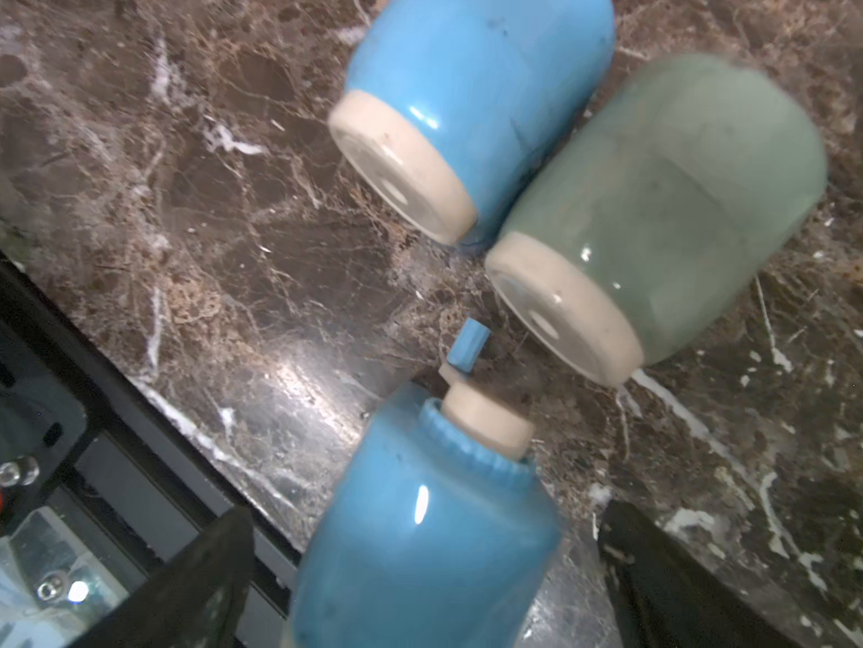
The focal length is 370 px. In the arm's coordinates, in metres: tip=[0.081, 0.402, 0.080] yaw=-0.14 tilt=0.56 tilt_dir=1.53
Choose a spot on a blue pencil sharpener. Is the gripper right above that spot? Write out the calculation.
Blue pencil sharpener: pixel (470, 346)
Spot straight below the gripper: (432, 526)
Error right in the image ~ 0.012 m
Error up in the image ~ 0.043 m
Image right, in the arm's axes = (cos(yaw), sin(yaw)) = (cos(-0.14), sin(-0.14)) = (0.990, -0.140)
Image up, in the arm's axes = (-sin(yaw), cos(yaw)) = (0.140, 0.990)
Move = error right * image right + error up * image up = 0.012 * (0.990, -0.140) + 0.043 * (0.140, 0.990) = (0.018, 0.041) m
Target = tip + move = (0.081, 0.402) + (0.018, 0.041) = (0.099, 0.443) m
Distance to move = sqrt(0.018**2 + 0.041**2) = 0.045 m
Lined up (within 0.02 m)? 0.045 >= 0.02, so no
